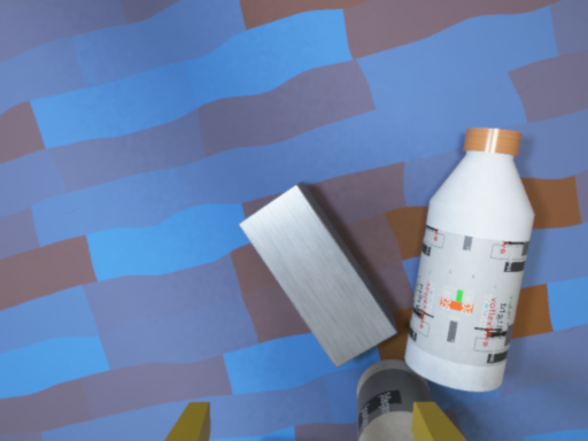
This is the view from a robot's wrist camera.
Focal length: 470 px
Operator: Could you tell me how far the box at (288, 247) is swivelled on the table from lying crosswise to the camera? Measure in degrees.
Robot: roughly 56°
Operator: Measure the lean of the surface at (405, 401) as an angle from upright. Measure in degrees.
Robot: roughly 0°
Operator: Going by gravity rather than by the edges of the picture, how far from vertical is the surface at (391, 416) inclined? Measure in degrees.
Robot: roughly 0°
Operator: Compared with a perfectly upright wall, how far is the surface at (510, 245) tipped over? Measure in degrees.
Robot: roughly 65°
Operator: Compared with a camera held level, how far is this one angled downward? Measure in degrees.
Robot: roughly 79°
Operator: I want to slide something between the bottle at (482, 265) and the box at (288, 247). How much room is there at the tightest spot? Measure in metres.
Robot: roughly 0.008 meters
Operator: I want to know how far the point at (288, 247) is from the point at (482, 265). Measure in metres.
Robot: roughly 0.113 meters
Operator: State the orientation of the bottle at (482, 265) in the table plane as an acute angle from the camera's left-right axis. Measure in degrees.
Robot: roughly 83°
